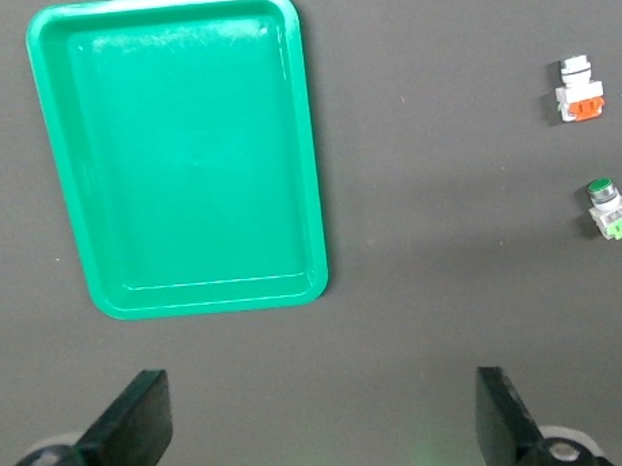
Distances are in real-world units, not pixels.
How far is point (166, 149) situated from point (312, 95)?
16.7 centimetres

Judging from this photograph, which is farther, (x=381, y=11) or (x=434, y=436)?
(x=434, y=436)

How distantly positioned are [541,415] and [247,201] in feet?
1.489

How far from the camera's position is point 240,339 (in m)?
0.644

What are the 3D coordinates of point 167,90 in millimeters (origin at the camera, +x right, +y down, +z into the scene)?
(-148, -149, 551)

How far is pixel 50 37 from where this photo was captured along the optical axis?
52.8 cm

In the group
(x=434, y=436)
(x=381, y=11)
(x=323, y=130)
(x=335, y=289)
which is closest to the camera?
(x=381, y=11)

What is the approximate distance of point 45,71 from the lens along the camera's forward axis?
0.532 meters

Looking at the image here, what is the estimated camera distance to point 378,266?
0.600 m

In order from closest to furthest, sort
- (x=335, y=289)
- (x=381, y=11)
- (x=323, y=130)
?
(x=381, y=11), (x=323, y=130), (x=335, y=289)

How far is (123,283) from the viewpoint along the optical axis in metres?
0.624

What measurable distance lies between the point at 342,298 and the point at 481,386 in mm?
474

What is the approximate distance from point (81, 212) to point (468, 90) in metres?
0.428

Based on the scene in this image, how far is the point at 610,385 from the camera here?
631 mm

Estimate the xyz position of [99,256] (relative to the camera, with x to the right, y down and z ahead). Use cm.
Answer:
(-23.1, 2.5, 59.9)

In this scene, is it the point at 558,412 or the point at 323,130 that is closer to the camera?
the point at 323,130

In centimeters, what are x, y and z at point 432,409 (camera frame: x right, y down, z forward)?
(15.3, 22.2, 65.9)

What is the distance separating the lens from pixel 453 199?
56.8 centimetres

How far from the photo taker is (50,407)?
0.694 m

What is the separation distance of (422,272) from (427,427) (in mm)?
213

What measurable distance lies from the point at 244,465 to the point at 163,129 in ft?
1.444

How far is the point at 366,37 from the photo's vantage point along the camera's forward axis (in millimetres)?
519

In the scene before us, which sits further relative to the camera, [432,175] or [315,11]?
[432,175]
